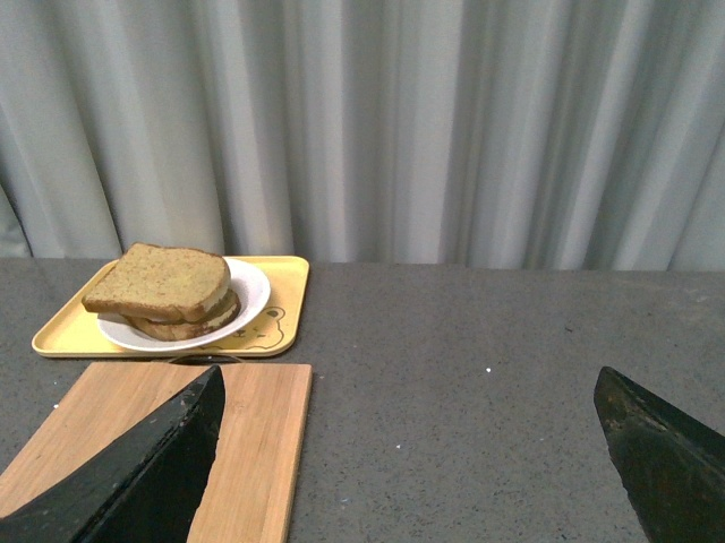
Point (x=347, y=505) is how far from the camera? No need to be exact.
36 cm
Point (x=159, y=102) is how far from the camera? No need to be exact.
59 cm
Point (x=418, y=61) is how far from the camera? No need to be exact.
59 cm
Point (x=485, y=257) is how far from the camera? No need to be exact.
73 cm
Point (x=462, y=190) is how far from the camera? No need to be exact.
69 cm
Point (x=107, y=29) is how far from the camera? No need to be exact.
55 cm
